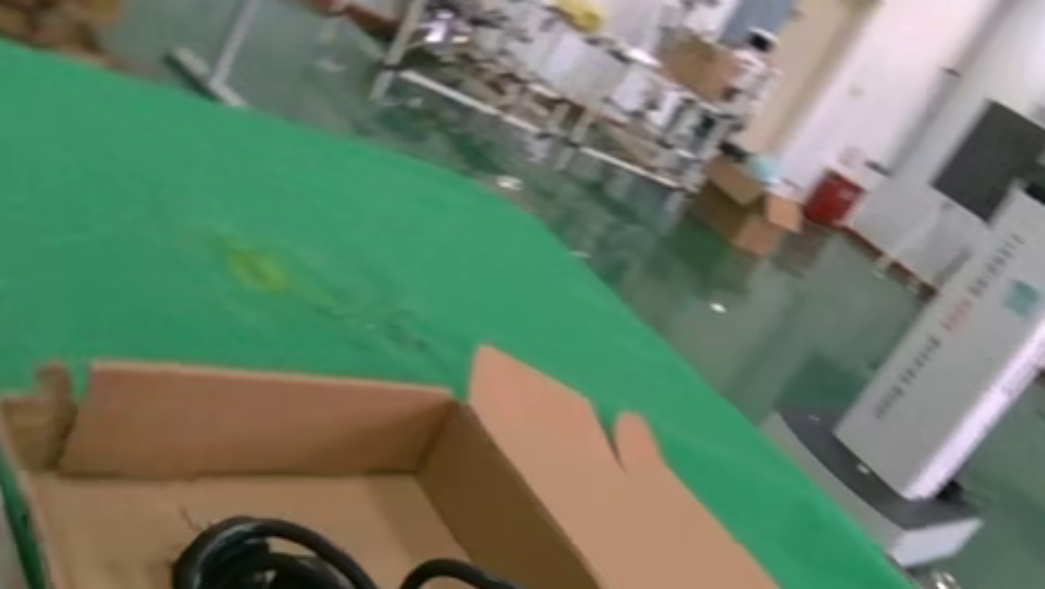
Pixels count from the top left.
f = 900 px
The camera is 27.2 cm above the table.
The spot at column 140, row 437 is 2.7 cm above the table.
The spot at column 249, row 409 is 4.1 cm above the table.
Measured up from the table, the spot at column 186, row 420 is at 3.5 cm.
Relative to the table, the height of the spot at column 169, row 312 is 0.0 cm.
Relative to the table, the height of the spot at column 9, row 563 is 0.0 cm.
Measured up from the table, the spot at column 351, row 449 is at 1.9 cm.
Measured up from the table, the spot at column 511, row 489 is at 4.4 cm.
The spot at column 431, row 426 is 3.4 cm above the table.
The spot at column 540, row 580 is 2.6 cm above the table.
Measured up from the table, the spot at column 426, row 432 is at 3.1 cm.
